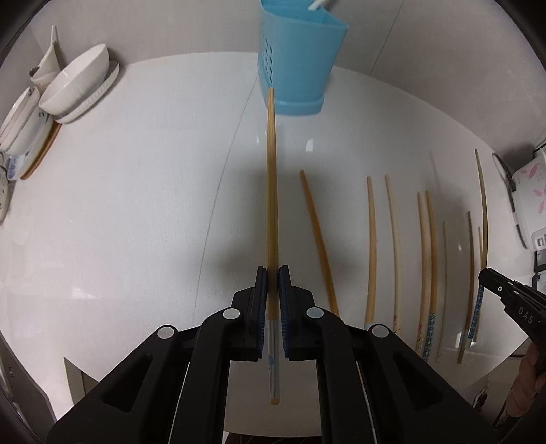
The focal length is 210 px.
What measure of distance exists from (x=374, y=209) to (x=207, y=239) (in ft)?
0.61

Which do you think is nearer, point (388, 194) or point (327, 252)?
point (327, 252)

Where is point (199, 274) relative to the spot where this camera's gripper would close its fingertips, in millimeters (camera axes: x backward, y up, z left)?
(-61, -13, 69)

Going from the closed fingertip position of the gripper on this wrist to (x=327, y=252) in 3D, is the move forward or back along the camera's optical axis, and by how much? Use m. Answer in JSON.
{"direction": "forward", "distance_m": 0.075}

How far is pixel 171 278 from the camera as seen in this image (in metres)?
0.19

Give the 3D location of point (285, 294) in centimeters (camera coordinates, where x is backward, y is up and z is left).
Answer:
(-9.5, -3.3, -0.7)

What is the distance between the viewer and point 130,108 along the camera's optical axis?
9.61 inches

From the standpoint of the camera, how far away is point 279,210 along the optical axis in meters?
0.21

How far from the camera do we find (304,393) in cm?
16.4

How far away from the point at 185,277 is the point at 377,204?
0.23 meters

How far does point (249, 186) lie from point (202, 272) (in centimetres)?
10.0

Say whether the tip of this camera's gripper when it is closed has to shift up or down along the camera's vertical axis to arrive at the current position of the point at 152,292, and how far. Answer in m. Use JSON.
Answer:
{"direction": "down", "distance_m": 0.034}

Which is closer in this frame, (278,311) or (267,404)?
(278,311)

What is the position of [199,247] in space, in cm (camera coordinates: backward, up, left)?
(-19.9, -2.2, 7.1)

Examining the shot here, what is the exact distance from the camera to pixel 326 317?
7.5cm

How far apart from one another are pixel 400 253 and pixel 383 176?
0.10 meters

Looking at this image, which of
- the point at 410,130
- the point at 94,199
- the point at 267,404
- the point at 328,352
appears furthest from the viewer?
the point at 410,130

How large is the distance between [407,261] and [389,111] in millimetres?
243

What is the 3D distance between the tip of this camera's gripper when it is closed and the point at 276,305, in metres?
0.02

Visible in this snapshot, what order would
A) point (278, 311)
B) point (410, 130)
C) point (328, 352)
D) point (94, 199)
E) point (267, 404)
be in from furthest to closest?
point (410, 130), point (94, 199), point (267, 404), point (278, 311), point (328, 352)

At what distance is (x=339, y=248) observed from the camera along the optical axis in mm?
207

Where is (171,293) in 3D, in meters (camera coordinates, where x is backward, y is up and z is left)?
(-0.185, -0.067, 0.098)

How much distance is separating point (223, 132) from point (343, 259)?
202mm

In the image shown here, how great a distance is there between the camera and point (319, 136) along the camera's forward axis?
243mm

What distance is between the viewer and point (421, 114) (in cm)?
28.2

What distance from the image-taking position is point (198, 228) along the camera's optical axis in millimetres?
204

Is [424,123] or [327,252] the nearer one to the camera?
[327,252]
